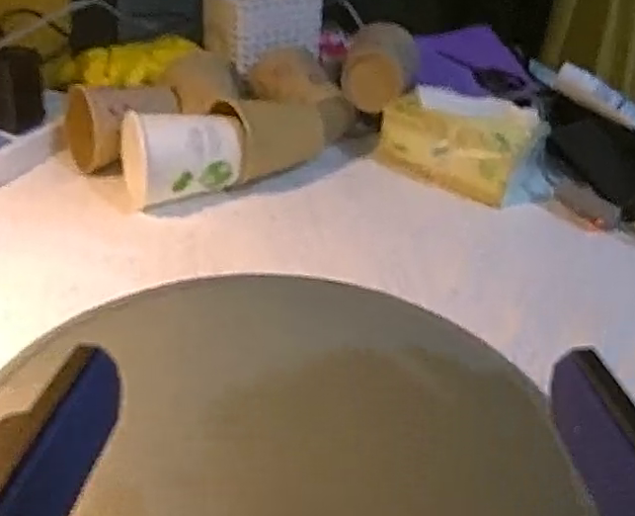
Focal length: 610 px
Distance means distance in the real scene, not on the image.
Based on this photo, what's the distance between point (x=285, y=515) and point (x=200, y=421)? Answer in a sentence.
From point (x=285, y=515) to point (x=200, y=421) it is 66 millimeters.
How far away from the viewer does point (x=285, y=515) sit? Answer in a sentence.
The distance from the camera to point (x=285, y=515) is 251 millimeters.
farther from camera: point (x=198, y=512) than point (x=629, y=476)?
yes
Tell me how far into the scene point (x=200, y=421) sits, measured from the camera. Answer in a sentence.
The camera sees point (x=200, y=421) at a depth of 289 millimeters.
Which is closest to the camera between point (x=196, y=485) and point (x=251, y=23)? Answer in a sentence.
Weighing point (x=196, y=485) against point (x=251, y=23) for camera distance, the nearer is point (x=196, y=485).
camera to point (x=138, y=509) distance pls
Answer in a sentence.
From the viewpoint of this photo, point (x=138, y=509) is 245 millimeters away.
